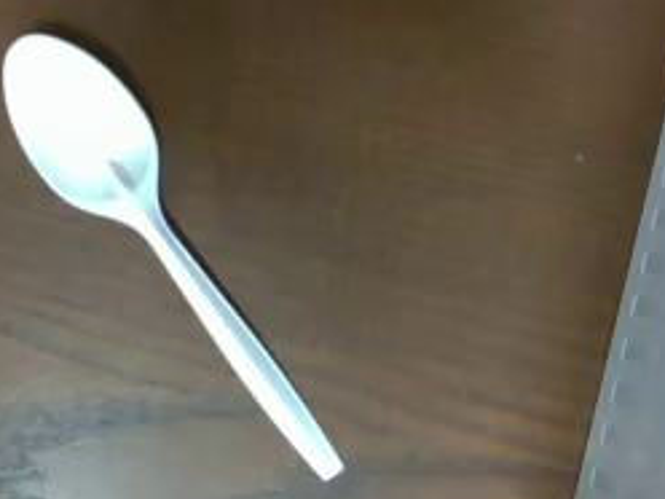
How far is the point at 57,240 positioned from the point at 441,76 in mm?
132

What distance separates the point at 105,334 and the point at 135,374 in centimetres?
1.6

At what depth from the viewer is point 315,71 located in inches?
11.08

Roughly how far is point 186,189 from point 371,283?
0.066 meters

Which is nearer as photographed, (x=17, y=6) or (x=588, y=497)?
(x=17, y=6)

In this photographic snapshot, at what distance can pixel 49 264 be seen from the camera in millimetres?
268

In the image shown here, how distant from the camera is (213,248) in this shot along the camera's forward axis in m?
0.277

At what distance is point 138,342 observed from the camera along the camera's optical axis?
27.3cm

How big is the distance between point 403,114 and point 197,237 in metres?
0.076

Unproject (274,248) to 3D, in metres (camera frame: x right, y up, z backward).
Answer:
(-0.019, 0.000, -0.280)

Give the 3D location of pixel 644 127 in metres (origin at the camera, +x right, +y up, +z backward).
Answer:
(0.095, 0.038, -0.299)

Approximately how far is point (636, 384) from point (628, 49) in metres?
0.105

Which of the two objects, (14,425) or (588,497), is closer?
(14,425)

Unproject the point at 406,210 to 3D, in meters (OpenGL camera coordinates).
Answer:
(0.021, 0.012, -0.287)

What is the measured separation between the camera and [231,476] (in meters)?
0.279

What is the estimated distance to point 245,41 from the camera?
278 mm

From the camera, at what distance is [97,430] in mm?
272

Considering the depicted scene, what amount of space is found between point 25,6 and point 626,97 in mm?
192

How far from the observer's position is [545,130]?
29.4 cm

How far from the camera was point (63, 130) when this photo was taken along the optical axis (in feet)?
0.854

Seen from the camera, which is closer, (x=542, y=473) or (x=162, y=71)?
(x=162, y=71)
